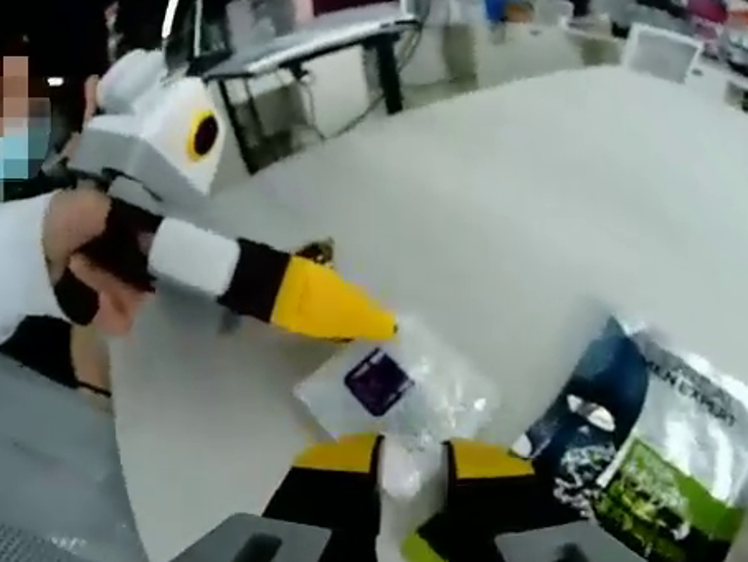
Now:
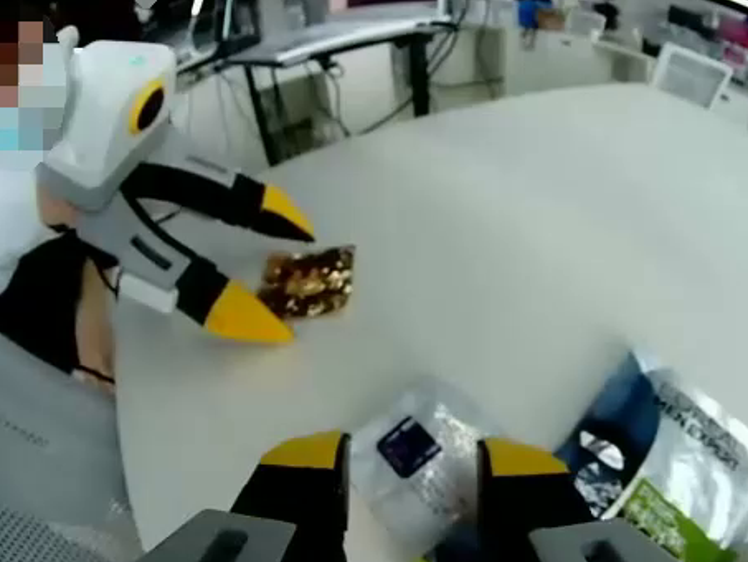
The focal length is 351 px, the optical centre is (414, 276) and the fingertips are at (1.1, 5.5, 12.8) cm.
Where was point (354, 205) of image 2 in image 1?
[333, 202]
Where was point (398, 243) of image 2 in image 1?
[379, 233]
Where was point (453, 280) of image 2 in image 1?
[433, 261]
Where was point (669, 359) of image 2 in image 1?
[653, 319]
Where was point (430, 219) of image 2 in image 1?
[408, 208]
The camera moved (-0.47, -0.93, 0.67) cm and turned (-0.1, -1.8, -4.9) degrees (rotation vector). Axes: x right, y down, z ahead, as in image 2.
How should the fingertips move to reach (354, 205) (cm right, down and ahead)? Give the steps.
In image 1: (333, 202)
Lens distortion: small
Corrected for the turn = (333, 202) rotated by (0.1, 1.8, 4.9) degrees = (351, 196)
Disparity in y = 196 − 205 = -9 px, too small to triangulate
Depth by eye ≈ 28.0 cm
Right of the camera ≈ -4.9 cm
Down from the camera ≈ -5.8 cm
From the fingertips = (right, down, depth) − fingertips = (-4.9, -5.8, 28.0) − (1.1, 5.5, 12.8) = (-6.0, -11.3, 15.2) cm
Is that point where the fingertips would close? no
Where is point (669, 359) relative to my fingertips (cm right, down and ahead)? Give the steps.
In image 1: (653, 319)
Lens distortion: too large to triangulate
Depth by eye ≈ 15.2 cm
Right of the camera ≈ 14.0 cm
Down from the camera ≈ 4.6 cm
From the fingertips = (right, down, depth) − fingertips = (14.0, 4.6, 15.2) − (1.1, 5.5, 12.8) = (12.9, -0.9, 2.4) cm
Is that point where the fingertips would close? no
